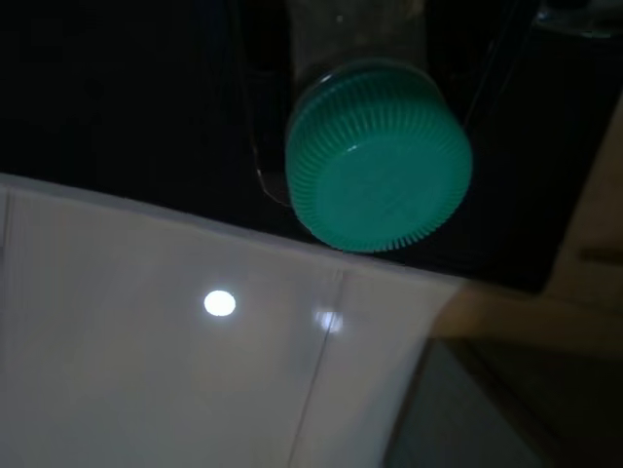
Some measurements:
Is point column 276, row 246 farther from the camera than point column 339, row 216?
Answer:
Yes.
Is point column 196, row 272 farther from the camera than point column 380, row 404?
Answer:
No.
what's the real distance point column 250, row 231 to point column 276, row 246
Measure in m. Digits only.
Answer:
0.052
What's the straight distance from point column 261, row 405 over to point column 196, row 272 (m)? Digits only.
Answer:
0.294
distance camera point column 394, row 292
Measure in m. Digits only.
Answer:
0.725
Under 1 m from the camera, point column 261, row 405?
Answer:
Yes.
